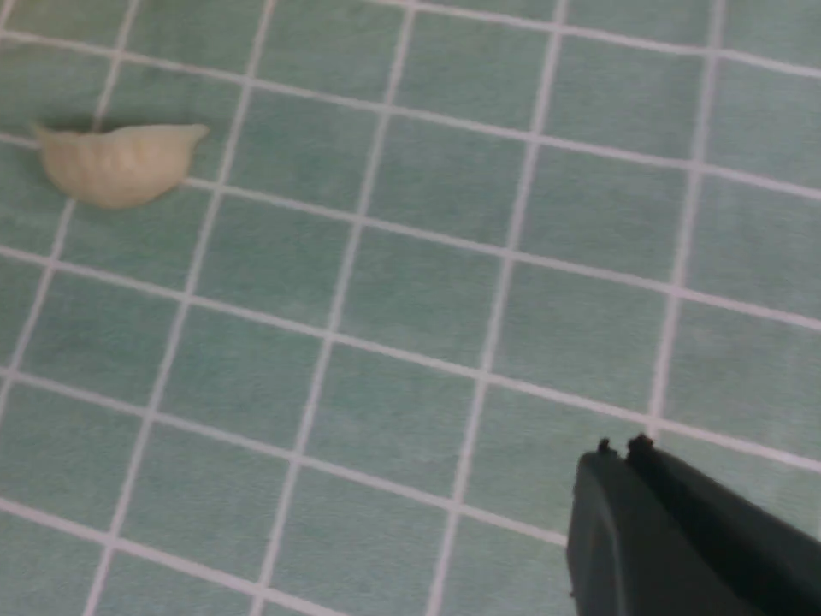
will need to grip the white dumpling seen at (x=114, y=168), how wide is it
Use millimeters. 25mm
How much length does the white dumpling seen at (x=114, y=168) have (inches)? 2in
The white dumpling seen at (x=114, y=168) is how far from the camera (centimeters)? 24cm
